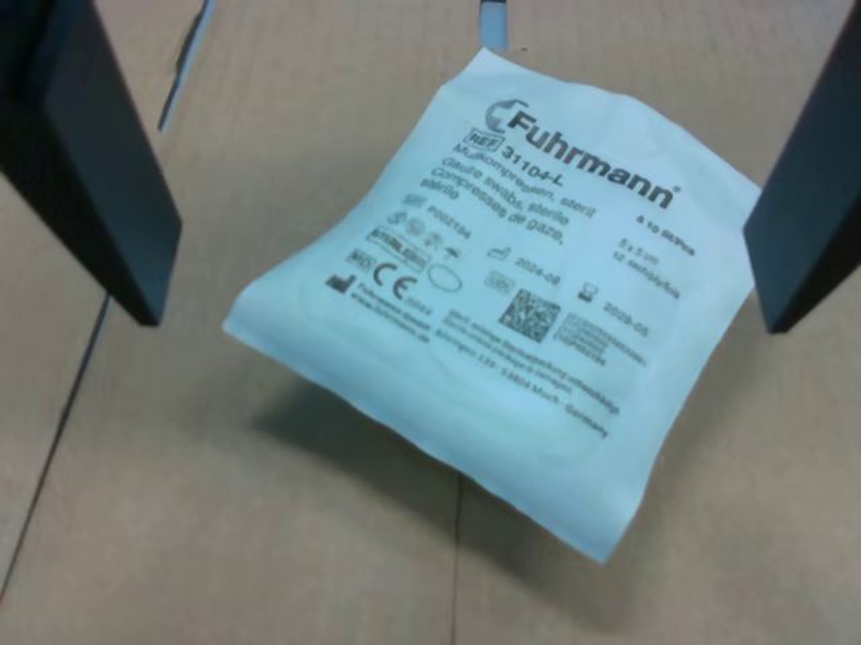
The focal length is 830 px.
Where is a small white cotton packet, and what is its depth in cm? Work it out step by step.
Pixel: (498, 297)
Endpoints: (377, 182), (696, 380)
Span in pixels = √((696 - 377)² + (380 - 182)²) = 375 px
Physical span ≈ 6.9 cm
Depth = focal length · physical span / span in pixels = 830 · 6.9 / 375 = 15.3 cm
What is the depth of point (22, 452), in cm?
15.0
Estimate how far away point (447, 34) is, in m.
0.237
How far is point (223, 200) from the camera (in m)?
0.192
